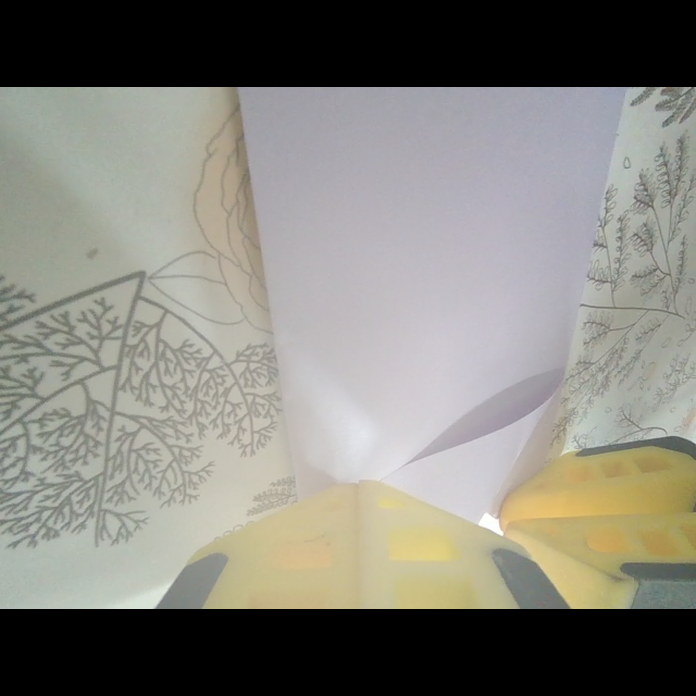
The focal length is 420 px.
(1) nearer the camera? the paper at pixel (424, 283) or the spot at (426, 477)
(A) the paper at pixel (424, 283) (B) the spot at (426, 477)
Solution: A
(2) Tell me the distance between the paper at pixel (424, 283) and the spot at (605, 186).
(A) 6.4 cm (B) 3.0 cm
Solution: A
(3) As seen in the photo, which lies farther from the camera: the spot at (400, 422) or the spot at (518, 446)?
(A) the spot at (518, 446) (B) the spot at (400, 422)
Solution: A
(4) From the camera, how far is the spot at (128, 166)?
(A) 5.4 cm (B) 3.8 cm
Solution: A
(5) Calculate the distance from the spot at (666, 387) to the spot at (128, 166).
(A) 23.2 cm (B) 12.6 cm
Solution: A
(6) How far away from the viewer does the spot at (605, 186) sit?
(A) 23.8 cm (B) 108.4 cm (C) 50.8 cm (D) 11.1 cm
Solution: D
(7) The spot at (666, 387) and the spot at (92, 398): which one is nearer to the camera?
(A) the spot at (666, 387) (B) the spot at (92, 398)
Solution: B
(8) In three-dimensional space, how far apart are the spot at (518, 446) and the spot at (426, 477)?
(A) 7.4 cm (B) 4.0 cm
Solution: B
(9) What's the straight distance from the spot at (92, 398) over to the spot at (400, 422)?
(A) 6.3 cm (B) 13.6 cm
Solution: A
